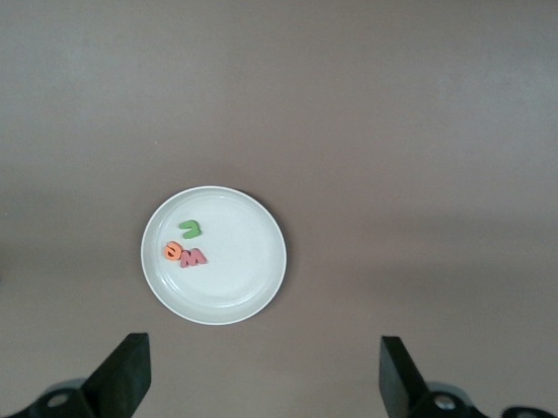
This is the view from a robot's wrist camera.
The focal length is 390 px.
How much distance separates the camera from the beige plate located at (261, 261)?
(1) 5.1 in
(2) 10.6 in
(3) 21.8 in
3

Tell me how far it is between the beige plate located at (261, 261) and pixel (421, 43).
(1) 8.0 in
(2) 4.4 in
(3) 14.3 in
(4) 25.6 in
3

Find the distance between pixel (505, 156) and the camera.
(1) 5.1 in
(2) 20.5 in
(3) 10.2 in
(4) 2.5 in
2

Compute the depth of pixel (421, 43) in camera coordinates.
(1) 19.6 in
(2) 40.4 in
1

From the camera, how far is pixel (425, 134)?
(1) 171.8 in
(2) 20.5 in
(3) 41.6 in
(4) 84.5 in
2

